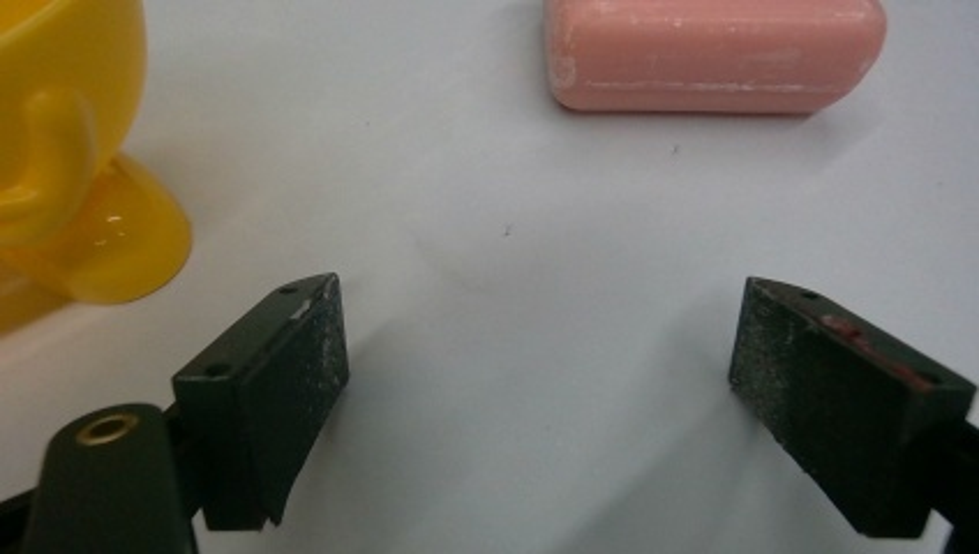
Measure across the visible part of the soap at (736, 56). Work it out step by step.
Actual span ≈ 7.5 cm
Edge pixels: (548, 56), (876, 56)
Apparent span = 876 − 548 = 328 px
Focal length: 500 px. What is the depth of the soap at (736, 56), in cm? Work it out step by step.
Depth = focal length × actual span / apparent span = 500 × 7.5 / 328 = 11.4 cm
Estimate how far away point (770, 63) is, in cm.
11.6
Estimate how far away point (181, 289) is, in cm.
10.9
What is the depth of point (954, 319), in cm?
10.7
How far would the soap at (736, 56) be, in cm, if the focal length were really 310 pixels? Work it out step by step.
Depth = focal length × actual span / apparent span = 310 × 7.5 / 328 = 7.1 cm
